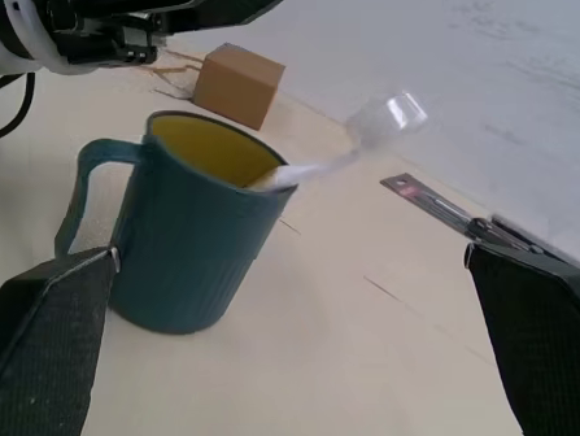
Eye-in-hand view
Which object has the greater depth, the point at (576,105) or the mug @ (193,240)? the point at (576,105)
